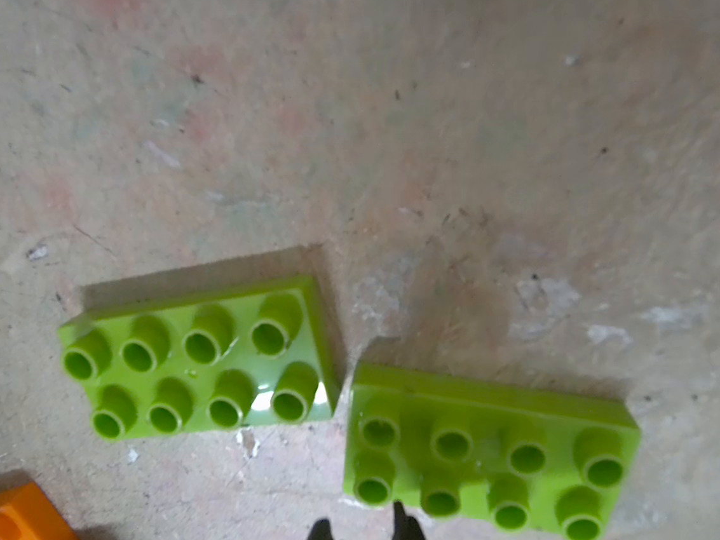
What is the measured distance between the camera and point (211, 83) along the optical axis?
90 millimetres

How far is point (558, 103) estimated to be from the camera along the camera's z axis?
0.082 metres

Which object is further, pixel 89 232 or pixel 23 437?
pixel 23 437

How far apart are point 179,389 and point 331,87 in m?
0.073

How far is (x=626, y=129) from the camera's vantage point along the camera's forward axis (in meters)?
0.082

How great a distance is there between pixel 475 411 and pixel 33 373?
0.123 meters

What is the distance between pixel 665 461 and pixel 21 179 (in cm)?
16.7

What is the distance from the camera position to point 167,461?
12.5 centimetres

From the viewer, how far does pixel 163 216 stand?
0.101 metres

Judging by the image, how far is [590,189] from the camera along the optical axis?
8.6 cm

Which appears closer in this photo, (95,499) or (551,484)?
(551,484)

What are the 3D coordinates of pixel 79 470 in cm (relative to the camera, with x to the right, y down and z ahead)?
(-8.9, 5.9, 13.2)

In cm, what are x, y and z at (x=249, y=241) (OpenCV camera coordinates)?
(-2.5, -0.6, 10.0)

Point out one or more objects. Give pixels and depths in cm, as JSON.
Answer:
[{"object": "lime brick", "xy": [490, 453], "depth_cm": 9.4}]

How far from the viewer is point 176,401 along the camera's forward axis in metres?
0.101

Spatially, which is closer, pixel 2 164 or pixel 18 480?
pixel 2 164

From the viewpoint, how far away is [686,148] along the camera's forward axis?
81 mm

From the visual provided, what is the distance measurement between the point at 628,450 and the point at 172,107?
0.118 metres
